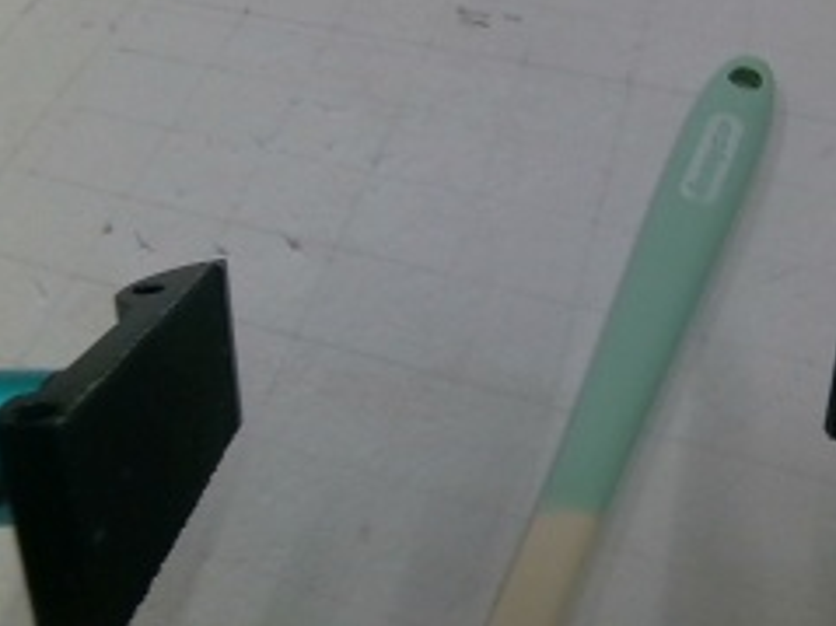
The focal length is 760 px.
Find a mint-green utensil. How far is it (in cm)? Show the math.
Position in the image: (662, 302)
Opposite edges: (592, 363), (657, 390)
Size in pixels = √((657 − 592)² + (390 − 363)²) = 70 px
Actual size ≈ 1.2 cm
Depth = focal length × actual size ÷ size in pixels = 760 × 1.2 ÷ 70 = 13.0 cm
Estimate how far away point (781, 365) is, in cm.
13.4
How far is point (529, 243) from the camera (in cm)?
14.9
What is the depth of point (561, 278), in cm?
14.5
